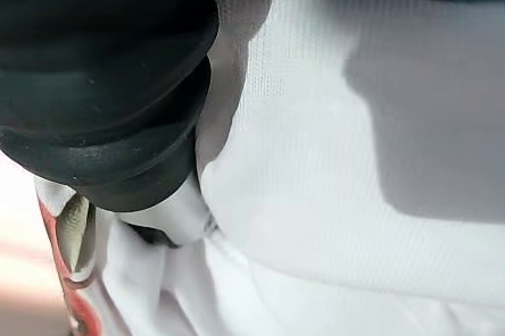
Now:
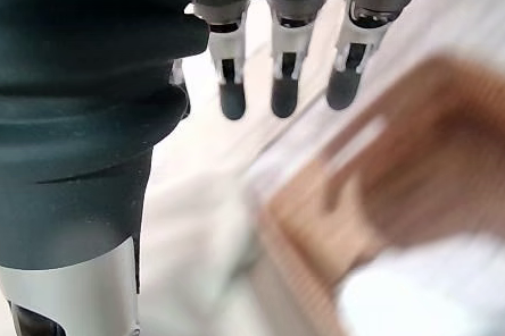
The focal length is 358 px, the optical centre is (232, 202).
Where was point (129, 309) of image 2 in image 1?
on the gripper
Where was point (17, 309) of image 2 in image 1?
on the gripper
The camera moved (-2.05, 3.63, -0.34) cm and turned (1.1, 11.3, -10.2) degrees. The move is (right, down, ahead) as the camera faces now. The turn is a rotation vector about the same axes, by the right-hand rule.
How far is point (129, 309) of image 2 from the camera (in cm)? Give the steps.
Match in image 1: it moves with the camera, so can't triangulate
Depth ≈ 7.9 cm
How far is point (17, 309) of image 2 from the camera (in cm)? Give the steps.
Match in image 1: it moves with the camera, so can't triangulate
Depth ≈ 6.9 cm
